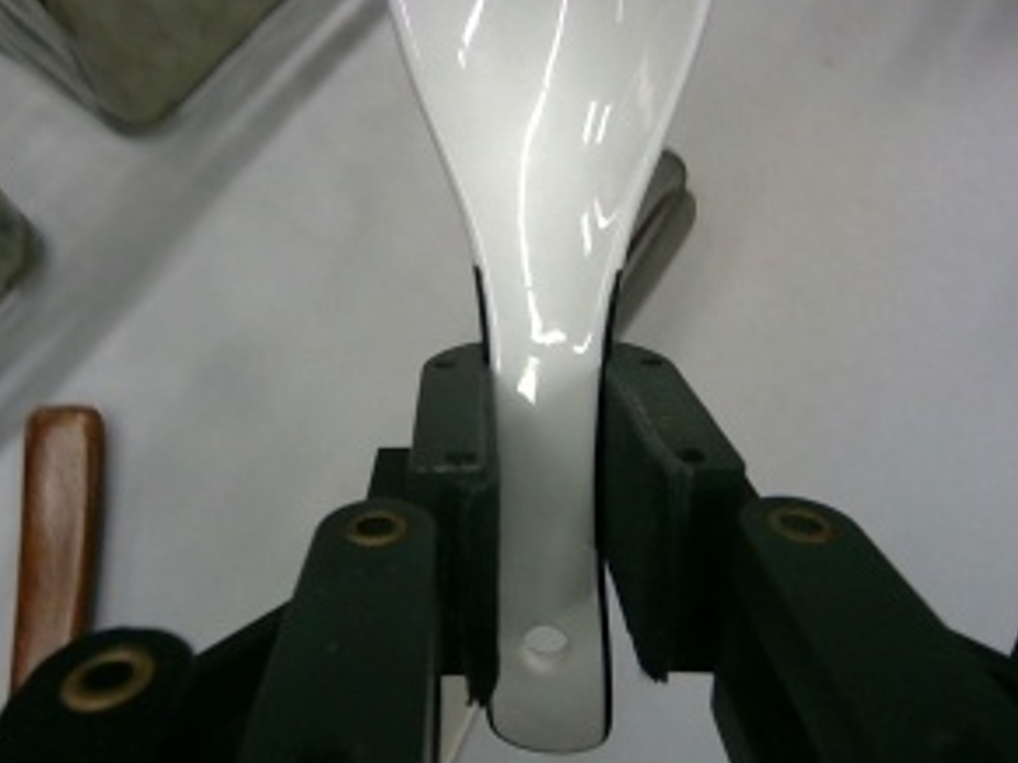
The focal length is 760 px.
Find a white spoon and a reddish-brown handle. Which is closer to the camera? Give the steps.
White spoon: at (547, 19), depth ≈ 8.5 cm
Reddish-brown handle: at (54, 582), depth ≈ 15.4 cm
Depths: 8.5 < 15.4
Answer: white spoon
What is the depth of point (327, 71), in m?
0.20
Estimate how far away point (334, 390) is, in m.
0.18
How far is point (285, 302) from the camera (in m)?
0.18
